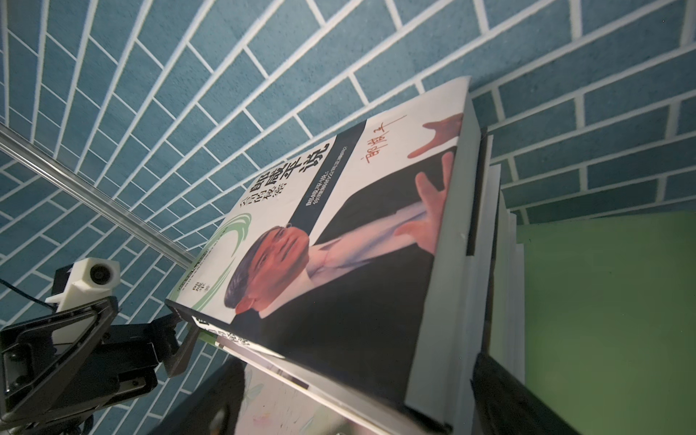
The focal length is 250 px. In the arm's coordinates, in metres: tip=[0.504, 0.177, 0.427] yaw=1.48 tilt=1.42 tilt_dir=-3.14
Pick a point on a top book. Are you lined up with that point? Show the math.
Top book: at (308, 277)
Spot straight below the gripper: (351, 368)
Offset right in the image ≈ -0.020 m
Offset up in the image ≈ 0.046 m
Image right, in the arm's axes = (cos(yaw), sin(yaw)) = (cos(1.48), sin(1.48)) = (0.091, 0.996)
Image up, in the arm's axes = (-sin(yaw), cos(yaw)) = (-0.996, 0.091)
Move = offset right × image right + offset up × image up = -0.020 × (0.091, 0.996) + 0.046 × (-0.996, 0.091) = (-0.048, -0.016) m
New position = tip + move = (0.504, 0.177) + (-0.048, -0.016) = (0.456, 0.161) m
Distance to move = √((-0.048)² + (-0.016)²) = 0.051 m
Lined up (within 0.02 m)? 0.051 ≥ 0.02, so no
